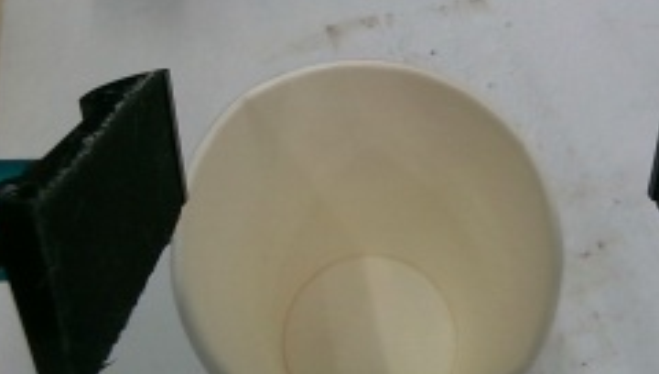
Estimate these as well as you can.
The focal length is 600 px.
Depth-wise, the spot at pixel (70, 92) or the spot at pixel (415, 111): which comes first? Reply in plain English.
The spot at pixel (415, 111) sits closer.
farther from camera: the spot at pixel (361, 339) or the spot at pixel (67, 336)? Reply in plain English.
I'd go with the spot at pixel (361, 339).
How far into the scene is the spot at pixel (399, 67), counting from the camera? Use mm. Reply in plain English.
Its depth is about 129mm.
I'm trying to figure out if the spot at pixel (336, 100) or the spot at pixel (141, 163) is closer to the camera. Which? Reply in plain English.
The spot at pixel (141, 163) is closer to the camera.
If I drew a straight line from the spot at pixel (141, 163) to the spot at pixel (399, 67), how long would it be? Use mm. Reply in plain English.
It comes to 63mm.
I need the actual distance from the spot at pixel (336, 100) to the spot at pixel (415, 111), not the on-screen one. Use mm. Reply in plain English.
It's about 18mm.
